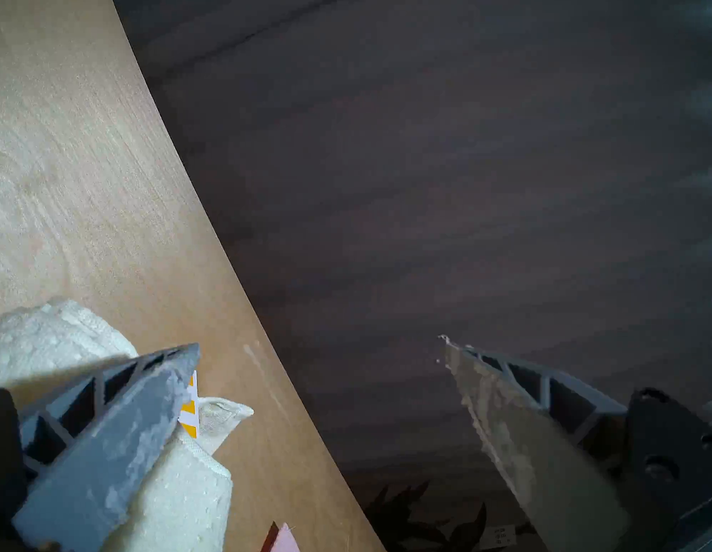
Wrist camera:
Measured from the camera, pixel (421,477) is 136.9 cm away.
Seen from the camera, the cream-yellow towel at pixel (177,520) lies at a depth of 13.9 cm.
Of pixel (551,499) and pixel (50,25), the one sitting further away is pixel (50,25).
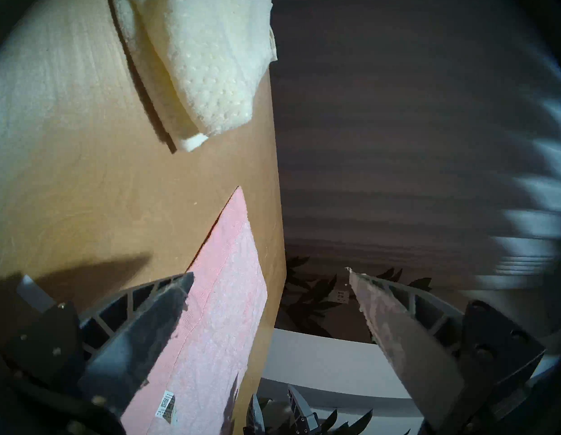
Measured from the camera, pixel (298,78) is 88.2 cm away.
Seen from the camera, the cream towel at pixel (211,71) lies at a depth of 13.5 cm.
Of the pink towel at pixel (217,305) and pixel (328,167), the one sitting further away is pixel (328,167).
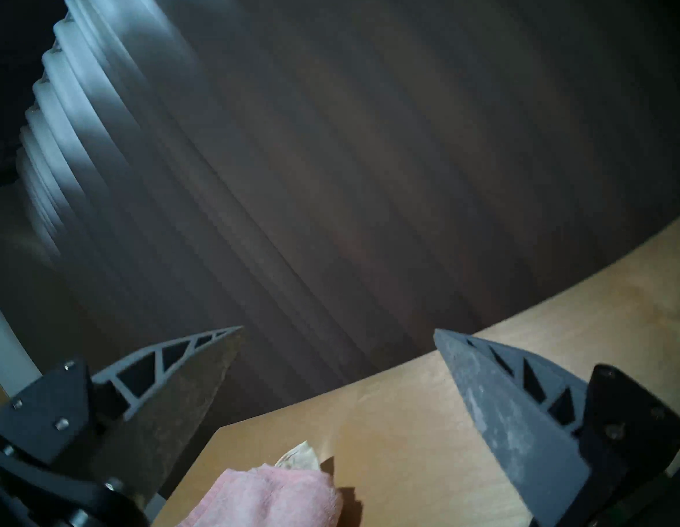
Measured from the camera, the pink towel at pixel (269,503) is 26.5 cm away.
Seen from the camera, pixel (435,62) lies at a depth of 67.0 cm.
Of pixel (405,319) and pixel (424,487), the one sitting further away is pixel (405,319).
